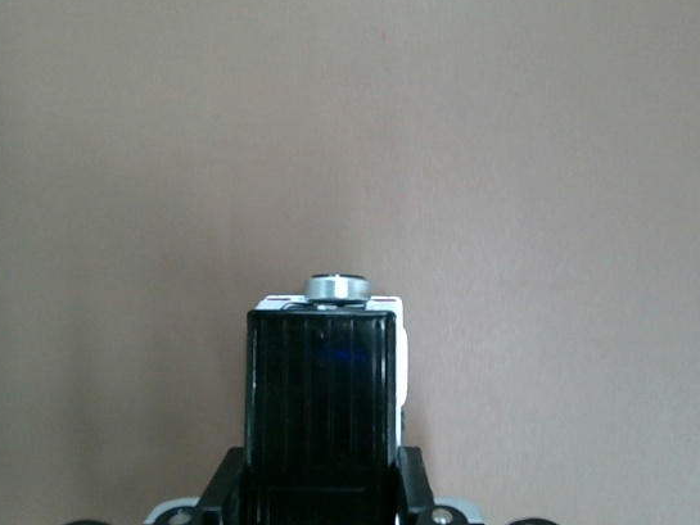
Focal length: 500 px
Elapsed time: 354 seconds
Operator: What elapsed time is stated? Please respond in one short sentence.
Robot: The stated elapsed time is 354 seconds.
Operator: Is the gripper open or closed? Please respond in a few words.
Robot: Cannot be determined from this view.
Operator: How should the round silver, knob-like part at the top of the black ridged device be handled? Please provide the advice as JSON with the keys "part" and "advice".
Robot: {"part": "round silver knob-like part", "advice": "Avoid striking it or applying excessive force, as it appears to be attached to the device."}
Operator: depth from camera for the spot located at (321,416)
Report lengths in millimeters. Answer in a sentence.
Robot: Seen from the camera, the spot located at (321,416) lies at a depth of 132 millimeters.
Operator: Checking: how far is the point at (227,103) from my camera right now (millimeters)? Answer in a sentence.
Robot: From where the picture was taken, the point at (227,103) is about 199 millimeters away.
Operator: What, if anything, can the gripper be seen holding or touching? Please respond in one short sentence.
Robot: The gripper cannot be seen holding or touching any object.
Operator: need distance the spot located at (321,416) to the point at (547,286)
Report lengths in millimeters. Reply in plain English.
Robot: Straight-line distance, the spot located at (321,416) to the point at (547,286): 104 millimeters.
